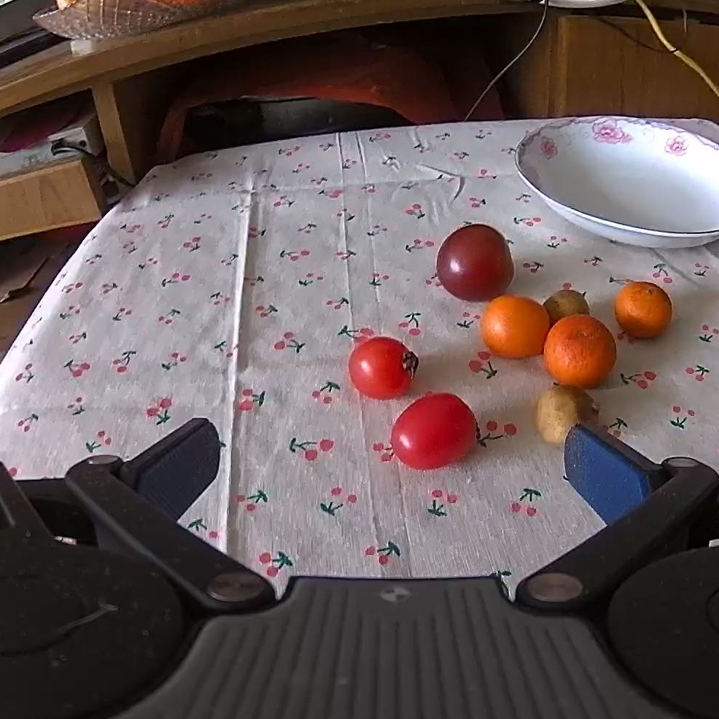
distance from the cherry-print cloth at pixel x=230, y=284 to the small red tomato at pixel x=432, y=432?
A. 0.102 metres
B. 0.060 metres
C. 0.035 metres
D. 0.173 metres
D. 0.173 metres
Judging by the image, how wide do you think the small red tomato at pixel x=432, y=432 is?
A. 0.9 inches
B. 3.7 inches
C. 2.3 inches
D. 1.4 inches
D. 1.4 inches
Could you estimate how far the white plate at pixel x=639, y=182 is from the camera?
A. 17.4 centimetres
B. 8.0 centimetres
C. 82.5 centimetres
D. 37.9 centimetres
D. 37.9 centimetres
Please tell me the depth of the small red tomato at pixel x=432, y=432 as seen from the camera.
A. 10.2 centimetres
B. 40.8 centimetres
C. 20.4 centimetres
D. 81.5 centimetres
C. 20.4 centimetres
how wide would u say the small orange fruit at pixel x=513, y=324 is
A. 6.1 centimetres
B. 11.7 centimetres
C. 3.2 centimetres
C. 3.2 centimetres
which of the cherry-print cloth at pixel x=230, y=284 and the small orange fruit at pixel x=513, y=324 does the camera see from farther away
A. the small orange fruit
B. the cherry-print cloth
B. the cherry-print cloth
